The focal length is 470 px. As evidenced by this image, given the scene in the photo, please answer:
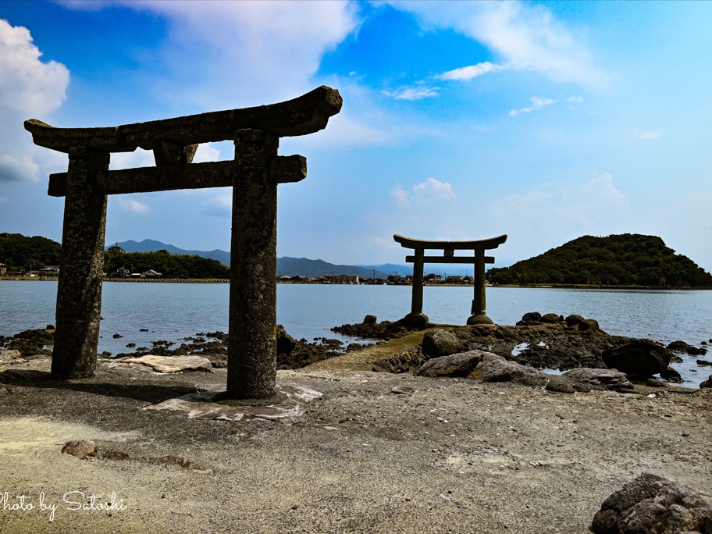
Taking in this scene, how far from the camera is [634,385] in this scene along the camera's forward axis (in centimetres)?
1117

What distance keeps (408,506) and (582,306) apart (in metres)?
65.9

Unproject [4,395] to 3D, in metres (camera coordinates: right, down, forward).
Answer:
(-5.63, 2.06, 7.68)

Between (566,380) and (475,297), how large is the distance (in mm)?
19787

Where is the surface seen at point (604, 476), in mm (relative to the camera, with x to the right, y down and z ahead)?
(2717, 2293, 5155)

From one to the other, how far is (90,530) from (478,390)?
7557 millimetres

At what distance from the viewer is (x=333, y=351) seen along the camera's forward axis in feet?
72.8

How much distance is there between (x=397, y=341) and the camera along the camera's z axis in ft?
67.6

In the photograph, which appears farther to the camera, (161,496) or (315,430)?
(315,430)

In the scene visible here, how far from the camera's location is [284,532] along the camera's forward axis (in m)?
3.59

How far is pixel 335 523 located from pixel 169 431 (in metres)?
3.25

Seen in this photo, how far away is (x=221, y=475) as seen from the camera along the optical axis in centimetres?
465

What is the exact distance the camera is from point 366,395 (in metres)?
8.69

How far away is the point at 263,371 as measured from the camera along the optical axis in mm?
7521

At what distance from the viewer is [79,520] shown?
367 centimetres

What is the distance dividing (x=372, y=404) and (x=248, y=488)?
3756mm

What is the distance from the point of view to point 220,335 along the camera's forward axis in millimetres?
27576

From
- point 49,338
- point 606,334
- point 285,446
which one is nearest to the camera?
point 285,446

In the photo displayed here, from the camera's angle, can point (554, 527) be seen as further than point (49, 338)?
No

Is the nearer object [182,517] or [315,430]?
[182,517]

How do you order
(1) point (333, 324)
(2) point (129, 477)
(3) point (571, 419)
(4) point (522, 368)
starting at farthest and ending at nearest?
(1) point (333, 324) > (4) point (522, 368) > (3) point (571, 419) > (2) point (129, 477)

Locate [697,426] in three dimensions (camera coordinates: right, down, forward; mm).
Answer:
(5554, 2599, 7653)

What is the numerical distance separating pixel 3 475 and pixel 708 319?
193 feet
